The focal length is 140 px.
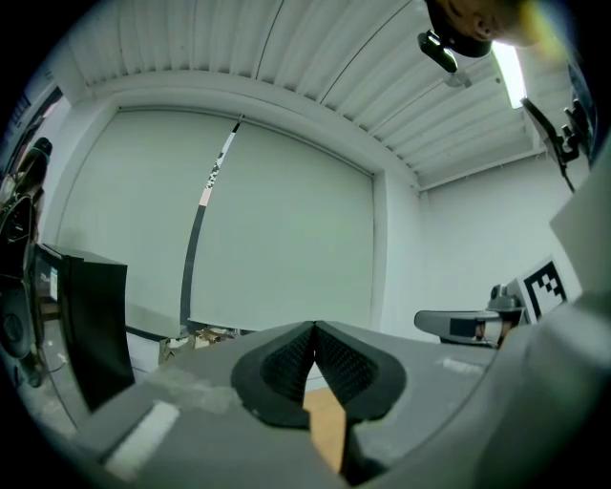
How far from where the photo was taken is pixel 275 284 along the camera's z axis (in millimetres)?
1112

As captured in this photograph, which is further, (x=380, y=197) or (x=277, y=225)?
(x=380, y=197)

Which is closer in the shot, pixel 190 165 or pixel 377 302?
pixel 190 165

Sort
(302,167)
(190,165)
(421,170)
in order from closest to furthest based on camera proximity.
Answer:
1. (190,165)
2. (302,167)
3. (421,170)

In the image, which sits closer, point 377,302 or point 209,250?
point 209,250

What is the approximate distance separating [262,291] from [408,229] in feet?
5.887

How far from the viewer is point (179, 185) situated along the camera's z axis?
844 millimetres

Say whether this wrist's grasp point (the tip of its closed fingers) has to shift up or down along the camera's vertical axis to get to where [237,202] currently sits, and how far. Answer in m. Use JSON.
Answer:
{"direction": "up", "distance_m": 0.396}

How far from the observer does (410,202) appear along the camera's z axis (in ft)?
5.632

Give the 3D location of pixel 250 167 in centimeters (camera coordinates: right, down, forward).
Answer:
(-49.8, -67.9, 110.4)

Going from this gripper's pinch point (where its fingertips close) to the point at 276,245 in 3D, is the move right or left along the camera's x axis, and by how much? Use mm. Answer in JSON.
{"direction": "left", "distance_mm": 265}

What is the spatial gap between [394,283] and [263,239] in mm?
1394

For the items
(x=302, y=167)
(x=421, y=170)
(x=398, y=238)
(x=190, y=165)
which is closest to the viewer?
(x=190, y=165)

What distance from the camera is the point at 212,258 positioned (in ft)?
3.156

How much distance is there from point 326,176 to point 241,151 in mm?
860

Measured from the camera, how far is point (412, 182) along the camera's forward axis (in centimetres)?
172.5

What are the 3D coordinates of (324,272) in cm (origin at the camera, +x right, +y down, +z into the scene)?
(14.2, 24.0, 127.0)

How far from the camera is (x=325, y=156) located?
4.647 ft

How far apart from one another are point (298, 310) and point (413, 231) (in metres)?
1.732

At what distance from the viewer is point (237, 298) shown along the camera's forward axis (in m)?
1.005

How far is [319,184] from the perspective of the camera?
1346 mm

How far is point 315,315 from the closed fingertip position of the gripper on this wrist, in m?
1.230

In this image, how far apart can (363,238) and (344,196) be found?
49.1cm

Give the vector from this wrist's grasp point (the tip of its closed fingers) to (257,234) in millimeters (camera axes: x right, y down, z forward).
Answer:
(-409, -145, 982)

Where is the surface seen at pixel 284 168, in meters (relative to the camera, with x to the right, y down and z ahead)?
(-0.223, -0.714, 1.219)

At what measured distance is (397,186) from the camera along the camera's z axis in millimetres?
1612

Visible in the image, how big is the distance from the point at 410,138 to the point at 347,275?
5.847 feet
